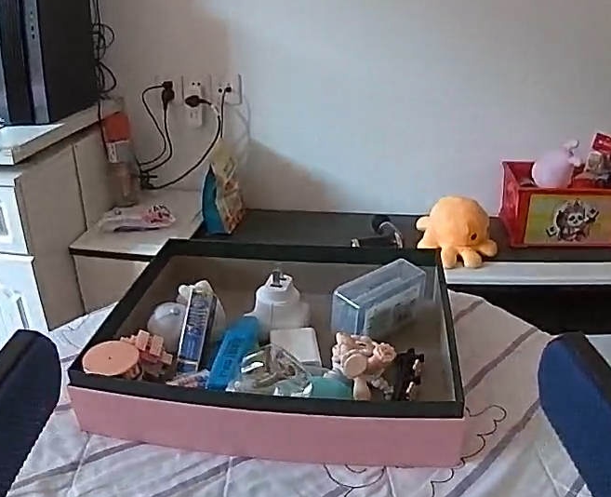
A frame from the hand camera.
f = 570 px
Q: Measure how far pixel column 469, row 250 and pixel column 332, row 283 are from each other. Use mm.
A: Around 798 millimetres.
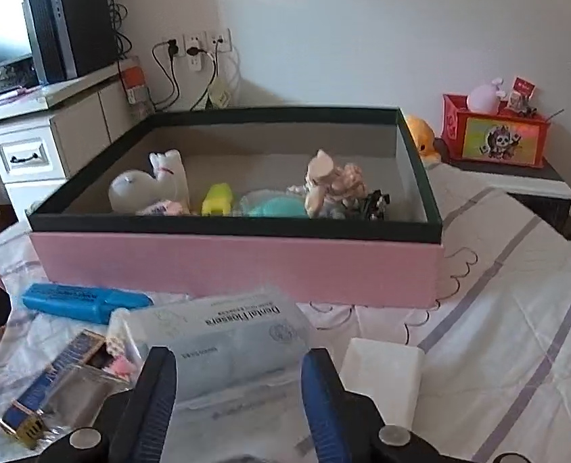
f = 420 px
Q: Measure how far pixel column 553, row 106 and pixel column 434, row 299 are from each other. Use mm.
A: Around 1416 millimetres.
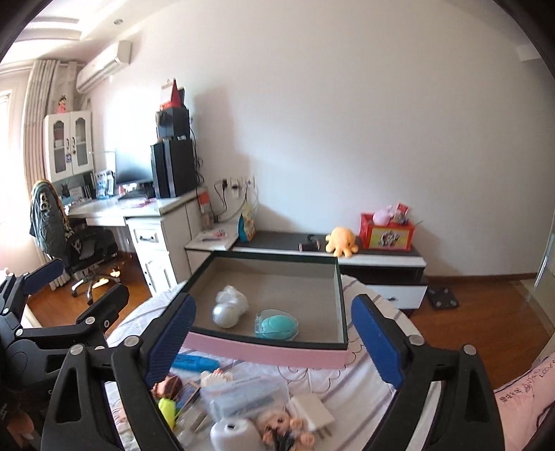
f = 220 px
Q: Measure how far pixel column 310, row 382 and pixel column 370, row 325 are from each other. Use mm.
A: Around 214 millimetres.
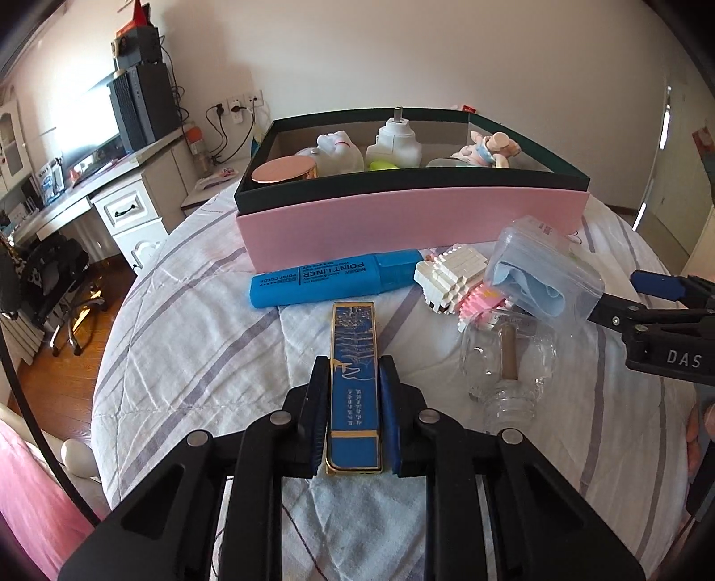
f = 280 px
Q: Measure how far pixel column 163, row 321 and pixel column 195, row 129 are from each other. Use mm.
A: Around 1271 millimetres.
